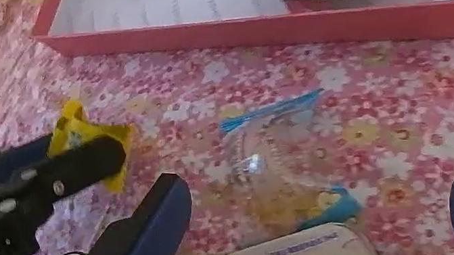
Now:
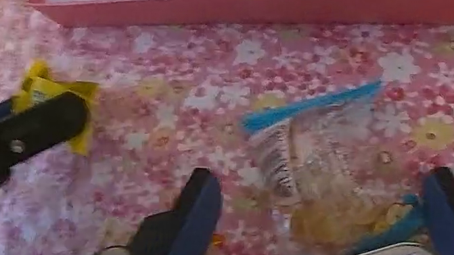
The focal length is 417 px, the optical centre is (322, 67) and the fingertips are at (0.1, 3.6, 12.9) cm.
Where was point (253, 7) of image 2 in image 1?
[216, 34]
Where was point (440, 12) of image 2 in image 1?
[363, 30]
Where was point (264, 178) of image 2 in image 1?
[225, 175]
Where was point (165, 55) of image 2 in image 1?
[148, 77]
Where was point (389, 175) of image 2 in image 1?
[323, 168]
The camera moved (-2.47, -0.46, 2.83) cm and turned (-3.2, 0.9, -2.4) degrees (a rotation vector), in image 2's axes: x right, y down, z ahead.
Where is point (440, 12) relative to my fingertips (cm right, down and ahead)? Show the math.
In image 1: (363, 30)
Lens distortion: small
Corrected for the turn = (363, 30) rotated by (3.2, -0.9, 2.4) degrees = (359, 8)
Disparity in x = 359 - 440 = -81 px
Pixels from centre = 359 - 322 = 37 px
Depth = (focal length × move right - pixels from centre × move ahead) / disparity = (417 × (-2.47) - 37 × 2.83) / (-81) = (-1029.99 - 104.71) / (-81) = -1134.7 / (-81) = 14.0 cm
Right of the camera = (x - centre x) × depth / focal length = (440 - 322) × 14.0 / 417 = 4.0 cm
Down from the camera = (y - centre y) × depth / focal length = (12 - 67) × 14.0 / 417 = -1.8 cm
Offset = (right, down, depth) - fingertips = (4.0, -1.8, 14.0) - (0.1, 3.6, 12.9) = (3.9, -5.4, 1.1) cm
If I closed now, would that point be between the fingertips? no
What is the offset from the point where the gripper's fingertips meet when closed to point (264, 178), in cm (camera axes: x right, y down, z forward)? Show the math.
In image 1: (225, 175)
Lens distortion: small
Corrected for the turn = (225, 175) rotated by (3.2, -0.9, 2.4) degrees = (215, 147)
Disparity in x = 215 - 264 = -49 px
Pixels from centre = 215 - 322 = -107 px
Depth = (focal length × move right - pixels from centre × move ahead) / disparity = (417 × (-2.47) - (-107) × 2.83) / (-49) = (-1029.99 - (-302.81)) / (-49) = -727.18 / (-49) = 14.8 cm
Right of the camera ≈ -2.1 cm
Down from the camera ≈ 4.1 cm
Offset = (right, down, depth) - fingertips = (-2.1, 4.1, 14.8) - (0.1, 3.6, 12.9) = (-2.2, 0.5, 1.9) cm
If I closed now, would that point be between the fingertips? no
